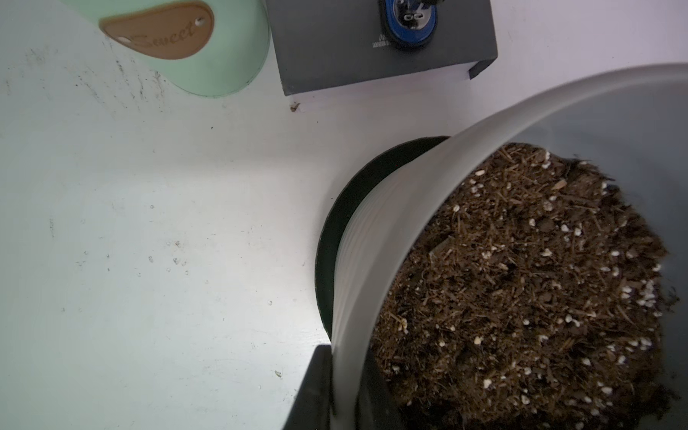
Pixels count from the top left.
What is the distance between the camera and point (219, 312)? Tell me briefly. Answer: Looking through the camera, point (219, 312) is about 24.0 cm away.
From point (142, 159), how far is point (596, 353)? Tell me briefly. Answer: The estimated distance from point (596, 353) to point (142, 159) is 35.2 cm.
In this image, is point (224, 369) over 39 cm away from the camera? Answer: no
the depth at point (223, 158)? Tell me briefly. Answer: The z-distance from the camera to point (223, 158) is 23.2 cm.
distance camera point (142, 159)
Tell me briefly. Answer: From the lens, point (142, 159) is about 22.9 cm away.
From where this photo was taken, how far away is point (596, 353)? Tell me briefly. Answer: The camera sees point (596, 353) at a depth of 14.3 cm.
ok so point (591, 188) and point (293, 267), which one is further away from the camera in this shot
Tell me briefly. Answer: Comparing how far point (591, 188) and point (293, 267) are from the camera, the farther is point (293, 267).
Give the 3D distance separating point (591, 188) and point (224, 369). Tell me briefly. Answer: The straight-line distance between point (591, 188) and point (224, 369) is 30.9 cm.
